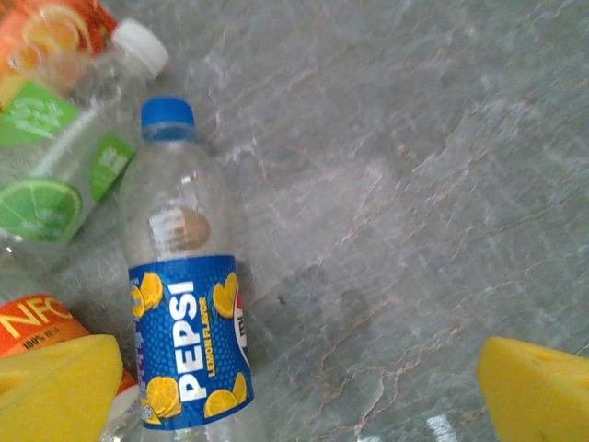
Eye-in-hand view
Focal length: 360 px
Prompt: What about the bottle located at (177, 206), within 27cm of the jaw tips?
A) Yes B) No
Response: A

